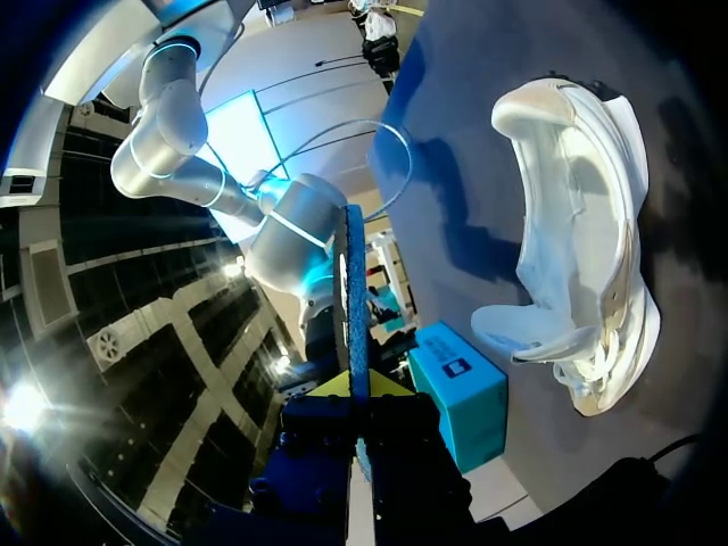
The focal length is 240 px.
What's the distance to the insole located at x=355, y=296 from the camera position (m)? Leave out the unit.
0.09

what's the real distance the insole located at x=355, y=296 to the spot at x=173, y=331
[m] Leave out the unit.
4.53

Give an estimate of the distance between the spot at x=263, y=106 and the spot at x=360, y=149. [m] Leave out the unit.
1.03

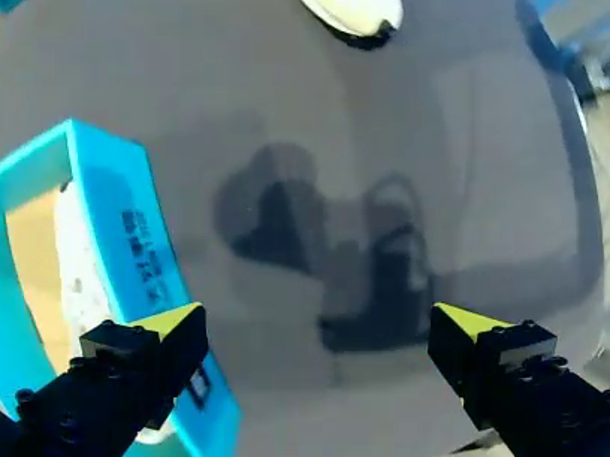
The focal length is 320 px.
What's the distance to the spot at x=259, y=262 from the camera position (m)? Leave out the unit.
0.35

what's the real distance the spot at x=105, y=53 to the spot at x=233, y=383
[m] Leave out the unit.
0.47

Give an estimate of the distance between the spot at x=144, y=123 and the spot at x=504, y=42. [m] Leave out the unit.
0.51

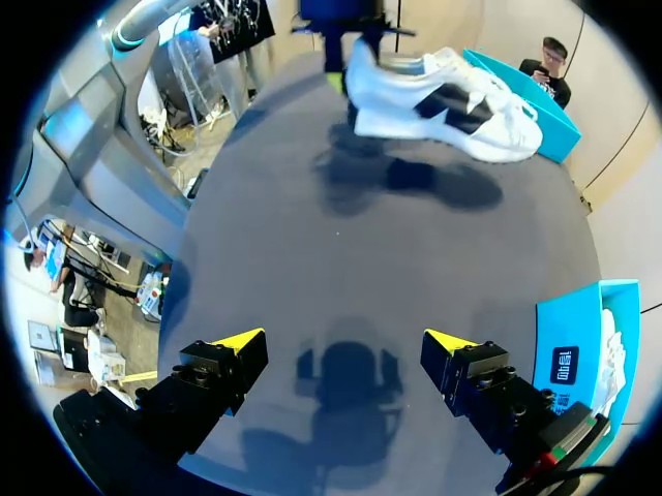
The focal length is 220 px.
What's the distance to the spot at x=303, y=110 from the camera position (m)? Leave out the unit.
0.43

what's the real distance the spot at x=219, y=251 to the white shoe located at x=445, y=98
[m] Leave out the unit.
0.38

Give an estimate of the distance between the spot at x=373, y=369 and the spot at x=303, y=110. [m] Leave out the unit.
0.55

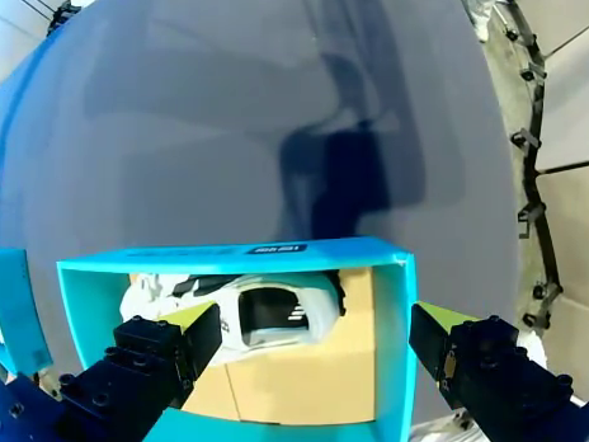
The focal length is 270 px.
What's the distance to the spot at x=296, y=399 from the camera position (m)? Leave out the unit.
0.33

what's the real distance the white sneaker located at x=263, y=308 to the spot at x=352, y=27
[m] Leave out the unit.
0.41

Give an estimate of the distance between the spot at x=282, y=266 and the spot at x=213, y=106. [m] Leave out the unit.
0.26

